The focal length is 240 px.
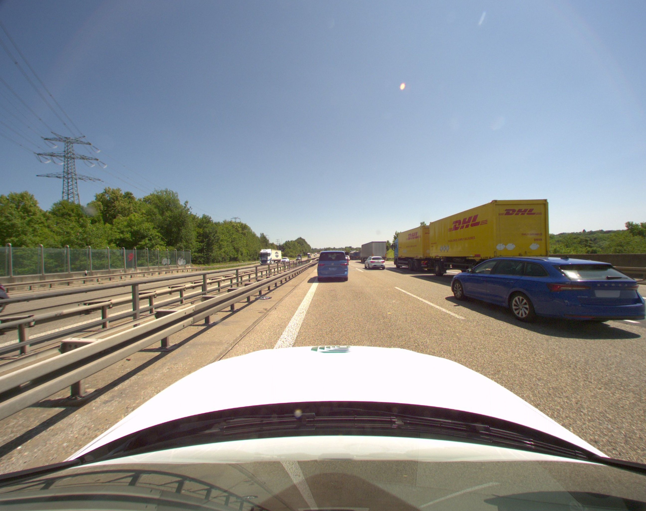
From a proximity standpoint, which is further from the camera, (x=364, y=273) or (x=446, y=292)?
(x=364, y=273)

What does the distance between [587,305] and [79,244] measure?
39631 millimetres

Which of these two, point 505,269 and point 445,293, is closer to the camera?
point 505,269

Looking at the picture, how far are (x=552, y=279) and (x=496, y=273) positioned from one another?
5.17 feet

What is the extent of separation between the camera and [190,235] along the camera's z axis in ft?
141

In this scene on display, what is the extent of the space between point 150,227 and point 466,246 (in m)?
40.8

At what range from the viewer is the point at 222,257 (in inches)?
2449

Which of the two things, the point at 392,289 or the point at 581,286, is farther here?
the point at 392,289

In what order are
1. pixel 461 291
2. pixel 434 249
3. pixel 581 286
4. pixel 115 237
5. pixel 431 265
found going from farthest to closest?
pixel 115 237 → pixel 431 265 → pixel 434 249 → pixel 461 291 → pixel 581 286

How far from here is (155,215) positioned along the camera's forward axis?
38.6 m

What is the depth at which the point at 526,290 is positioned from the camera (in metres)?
5.30

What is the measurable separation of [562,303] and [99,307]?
30.0ft

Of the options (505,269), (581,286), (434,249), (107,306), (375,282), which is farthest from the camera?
(434,249)

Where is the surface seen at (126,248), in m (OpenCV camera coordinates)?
(-28.53, -0.81, 34.24)

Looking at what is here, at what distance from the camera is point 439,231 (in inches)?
669

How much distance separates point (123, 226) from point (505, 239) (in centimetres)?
4444

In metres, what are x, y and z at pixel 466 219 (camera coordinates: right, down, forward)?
(7.83, -1.90, 13.65)

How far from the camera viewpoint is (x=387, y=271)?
876 inches

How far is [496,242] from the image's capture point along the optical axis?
11.1m

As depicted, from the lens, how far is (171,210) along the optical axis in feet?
137

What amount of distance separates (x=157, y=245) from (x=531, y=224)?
4473 cm

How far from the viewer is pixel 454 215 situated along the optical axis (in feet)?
49.0

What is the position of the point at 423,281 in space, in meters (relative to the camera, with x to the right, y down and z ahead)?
(5.44, 1.55, 13.66)
